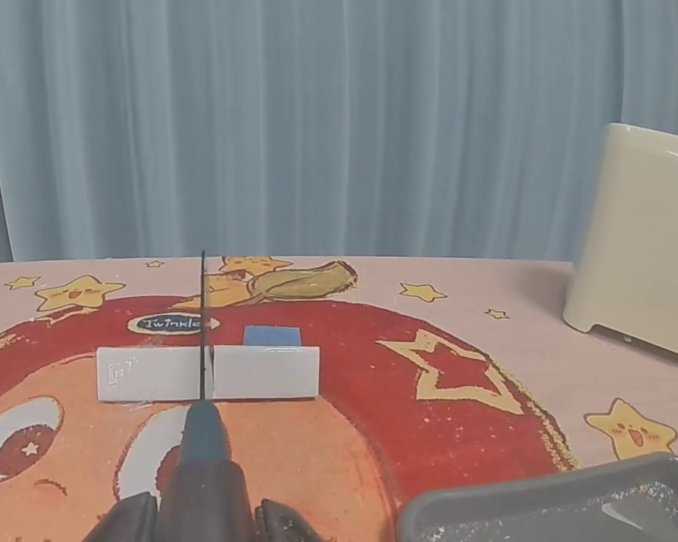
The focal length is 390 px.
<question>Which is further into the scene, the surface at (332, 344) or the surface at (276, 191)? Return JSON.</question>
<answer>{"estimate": "surface at (276, 191)"}</answer>
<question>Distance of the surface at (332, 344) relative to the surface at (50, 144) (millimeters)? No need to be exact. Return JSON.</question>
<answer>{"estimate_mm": 881}</answer>
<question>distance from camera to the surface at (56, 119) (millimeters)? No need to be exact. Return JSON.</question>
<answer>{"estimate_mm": 718}</answer>
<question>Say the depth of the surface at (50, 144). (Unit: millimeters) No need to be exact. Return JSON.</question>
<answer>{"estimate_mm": 735}</answer>
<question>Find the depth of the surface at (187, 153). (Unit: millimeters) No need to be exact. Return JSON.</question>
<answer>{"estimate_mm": 816}</answer>
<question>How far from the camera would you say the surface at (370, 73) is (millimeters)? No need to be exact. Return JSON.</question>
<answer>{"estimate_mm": 850}</answer>
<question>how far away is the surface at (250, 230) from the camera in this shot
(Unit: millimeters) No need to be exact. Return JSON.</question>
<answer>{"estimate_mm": 906}</answer>
